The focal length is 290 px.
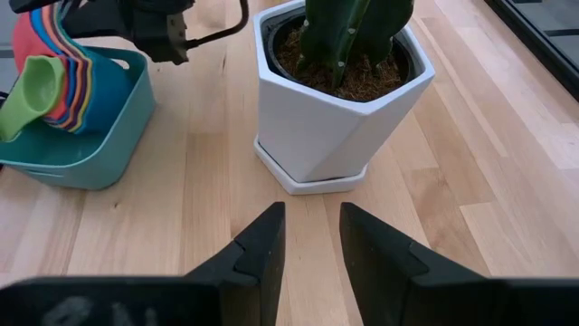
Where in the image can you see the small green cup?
(36,83)

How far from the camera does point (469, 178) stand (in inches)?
12.80

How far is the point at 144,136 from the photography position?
33.4 cm

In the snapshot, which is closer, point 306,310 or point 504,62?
point 306,310

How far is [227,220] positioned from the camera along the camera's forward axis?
0.284 m

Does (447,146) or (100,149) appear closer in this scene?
(100,149)

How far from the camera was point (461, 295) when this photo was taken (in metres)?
0.044

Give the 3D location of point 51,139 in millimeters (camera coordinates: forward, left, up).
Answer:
(308, 254, 23)

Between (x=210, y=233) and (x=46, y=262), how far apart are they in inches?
5.59

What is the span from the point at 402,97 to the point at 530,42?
1.416 ft

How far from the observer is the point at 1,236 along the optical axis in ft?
0.867

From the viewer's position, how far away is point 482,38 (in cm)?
47.5

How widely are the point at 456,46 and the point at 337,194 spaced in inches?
13.43

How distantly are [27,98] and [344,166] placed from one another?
0.275 m

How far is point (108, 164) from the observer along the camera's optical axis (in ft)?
0.907

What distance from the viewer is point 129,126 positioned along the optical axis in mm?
300

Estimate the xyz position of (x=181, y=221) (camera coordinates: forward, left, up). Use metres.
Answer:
(0.281, 0.103, -0.057)

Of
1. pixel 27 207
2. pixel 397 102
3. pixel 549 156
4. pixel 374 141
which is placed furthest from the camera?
pixel 549 156
